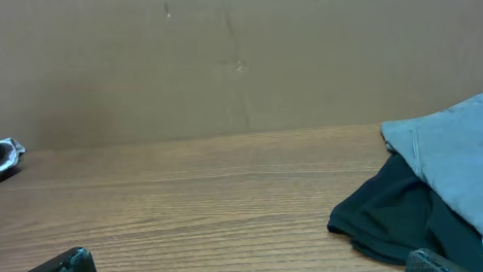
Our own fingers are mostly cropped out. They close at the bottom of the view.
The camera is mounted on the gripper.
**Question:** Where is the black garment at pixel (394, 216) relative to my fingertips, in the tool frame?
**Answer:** Right 5.9 in; down 5.5 in; forward 8.3 in.

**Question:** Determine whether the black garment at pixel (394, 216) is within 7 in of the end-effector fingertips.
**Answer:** Nope.

